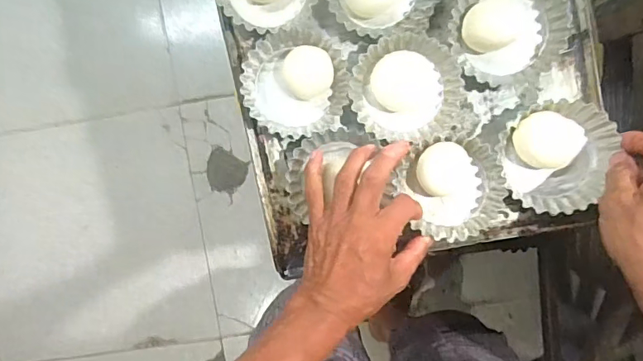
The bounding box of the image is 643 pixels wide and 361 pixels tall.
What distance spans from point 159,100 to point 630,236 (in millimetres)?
1010

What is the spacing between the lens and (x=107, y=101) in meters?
1.126

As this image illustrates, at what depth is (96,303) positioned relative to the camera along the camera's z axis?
1176 millimetres

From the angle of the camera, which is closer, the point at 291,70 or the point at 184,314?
the point at 291,70

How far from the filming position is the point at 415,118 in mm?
470

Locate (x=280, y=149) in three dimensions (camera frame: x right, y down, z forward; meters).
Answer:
(-0.041, -0.032, 0.478)

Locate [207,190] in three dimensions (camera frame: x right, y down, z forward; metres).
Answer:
(-0.281, 0.024, 1.166)

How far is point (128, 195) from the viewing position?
1.161 meters

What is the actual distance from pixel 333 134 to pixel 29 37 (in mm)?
973

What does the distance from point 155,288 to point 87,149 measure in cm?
38.1

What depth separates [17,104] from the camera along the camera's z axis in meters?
1.120

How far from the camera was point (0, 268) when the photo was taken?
1.171m

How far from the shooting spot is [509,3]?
45.0 cm

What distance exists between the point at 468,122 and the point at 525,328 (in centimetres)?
83.9

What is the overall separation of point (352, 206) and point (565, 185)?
214 mm

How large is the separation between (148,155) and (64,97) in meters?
0.238

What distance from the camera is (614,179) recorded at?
0.399 metres

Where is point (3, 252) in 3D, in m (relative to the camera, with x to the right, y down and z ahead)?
(-0.795, 0.180, 1.168)

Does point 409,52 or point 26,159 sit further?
point 26,159

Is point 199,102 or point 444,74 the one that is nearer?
point 444,74

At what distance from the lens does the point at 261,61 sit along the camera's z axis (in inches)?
18.23
